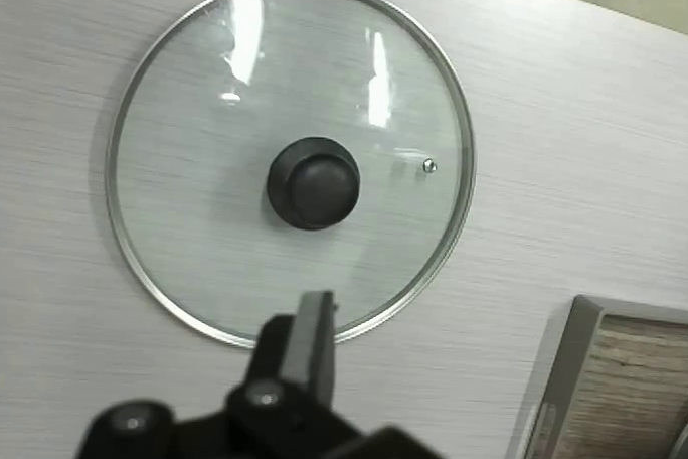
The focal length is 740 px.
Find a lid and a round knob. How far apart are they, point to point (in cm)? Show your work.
Lid: pixel (293, 145), depth ≈ 46.2 cm
Round knob: pixel (315, 180), depth ≈ 45.2 cm
Gap across the image ≈ 2.7 cm
Depth gap = 46.2 − 45.2 = 1.0 cm
Straight-line distance = √(gap across the image² + depth gap²) = √(2.7² + 1.0²) = 2.9 cm
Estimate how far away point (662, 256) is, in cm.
61.1
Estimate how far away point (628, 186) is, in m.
0.581
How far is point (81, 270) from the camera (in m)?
0.462
